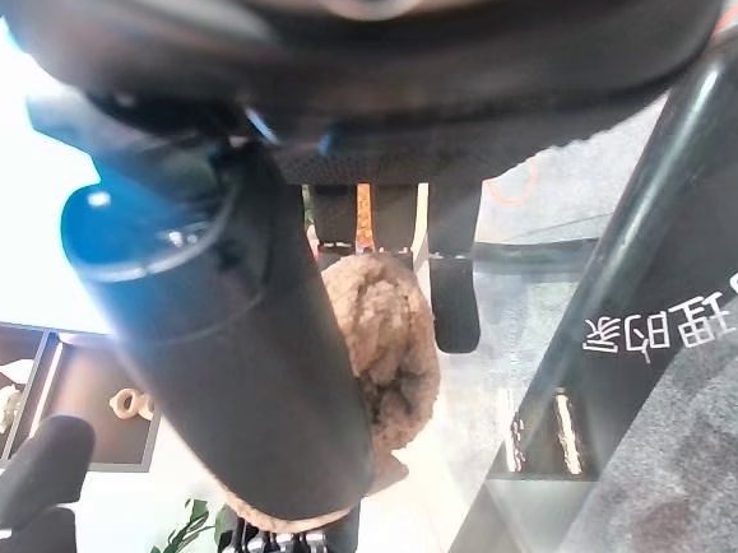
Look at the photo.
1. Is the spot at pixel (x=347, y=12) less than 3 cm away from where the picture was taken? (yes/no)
no
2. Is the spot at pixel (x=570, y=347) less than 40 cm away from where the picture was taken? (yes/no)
yes
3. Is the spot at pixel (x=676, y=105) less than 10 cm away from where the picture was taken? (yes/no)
no
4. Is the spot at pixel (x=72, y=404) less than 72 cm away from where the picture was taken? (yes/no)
no
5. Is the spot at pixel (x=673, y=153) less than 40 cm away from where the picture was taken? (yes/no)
yes
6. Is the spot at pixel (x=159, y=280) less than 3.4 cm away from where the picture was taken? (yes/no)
no
